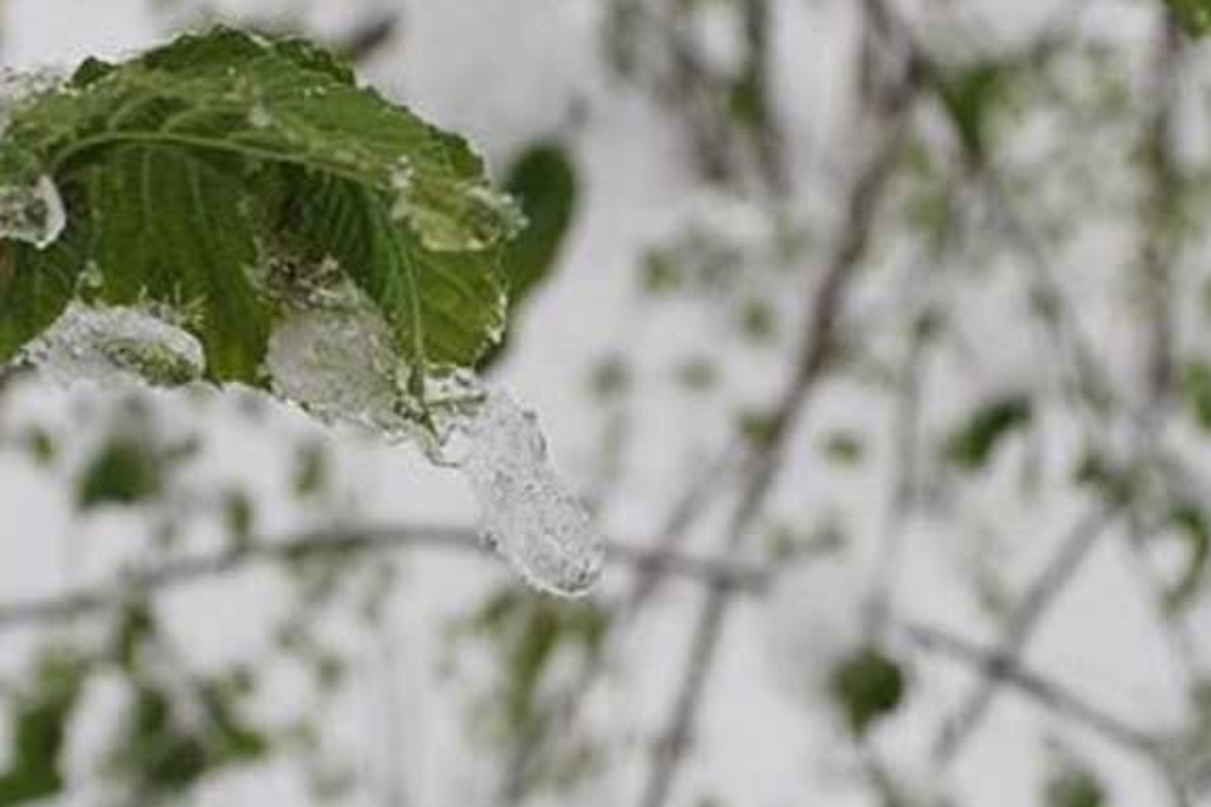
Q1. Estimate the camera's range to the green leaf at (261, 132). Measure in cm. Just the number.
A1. 24.9

